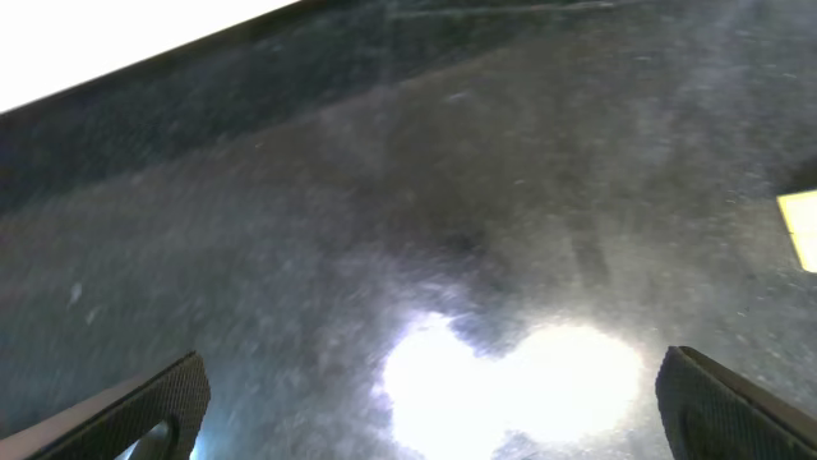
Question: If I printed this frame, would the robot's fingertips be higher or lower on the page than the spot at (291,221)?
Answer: lower

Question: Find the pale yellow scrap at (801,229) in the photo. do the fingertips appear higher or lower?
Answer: lower

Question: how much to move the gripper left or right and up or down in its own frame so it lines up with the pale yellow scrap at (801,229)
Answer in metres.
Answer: 0.241 right / 0.043 down

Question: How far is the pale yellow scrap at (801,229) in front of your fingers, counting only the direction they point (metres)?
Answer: 0.163

